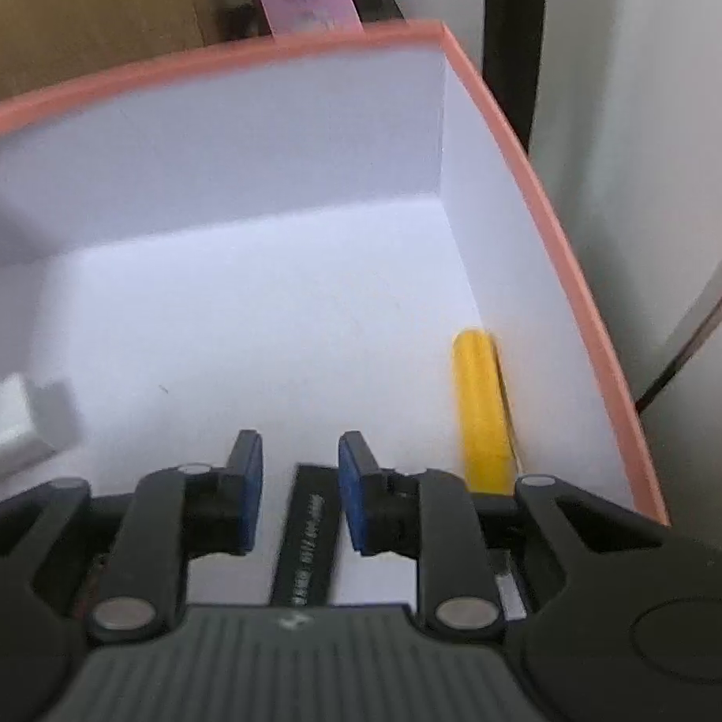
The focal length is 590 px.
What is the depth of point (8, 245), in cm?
30.2
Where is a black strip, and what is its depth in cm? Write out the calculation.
Pixel: (306, 544)
Opposite edges: (283, 532), (338, 543)
Span in pixels = sqrt((338 - 283)^2 + (543 - 532)^2) = 56 px
Physical span ≈ 2.2 cm
Distance = focal length * physical span / span in pixels = 590 * 2.2 / 56 = 23.2 cm
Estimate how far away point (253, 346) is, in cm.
26.6
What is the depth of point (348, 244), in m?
0.287
